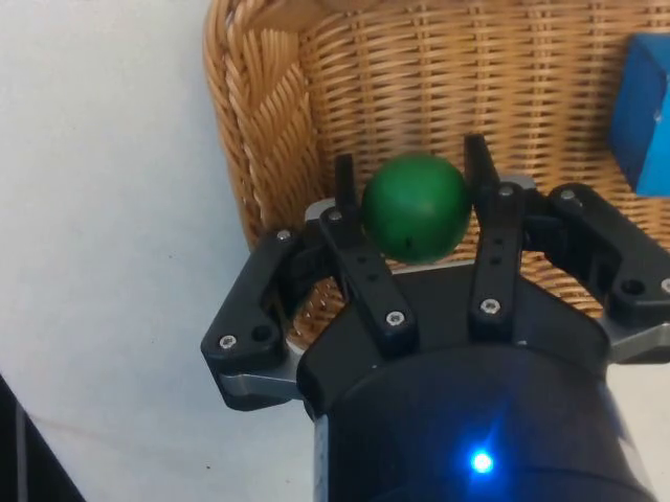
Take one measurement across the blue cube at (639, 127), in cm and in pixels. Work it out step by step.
Physical span ≈ 6.8 cm
Opposite edges: (639, 33), (639, 196)
Span in pixels = 196 − 33 = 163 px
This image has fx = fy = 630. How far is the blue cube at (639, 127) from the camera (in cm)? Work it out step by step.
Distance from the camera = focal length × physical span ÷ span in pixels = 630 × 6.8 ÷ 163 = 26.3 cm
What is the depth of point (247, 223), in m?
0.28
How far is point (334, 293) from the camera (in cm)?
33.4
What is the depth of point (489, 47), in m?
0.28
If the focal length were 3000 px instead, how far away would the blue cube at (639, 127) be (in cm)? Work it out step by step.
Distance from the camera = focal length × physical span ÷ span in pixels = 3000 × 6.8 ÷ 163 = 125.2 cm
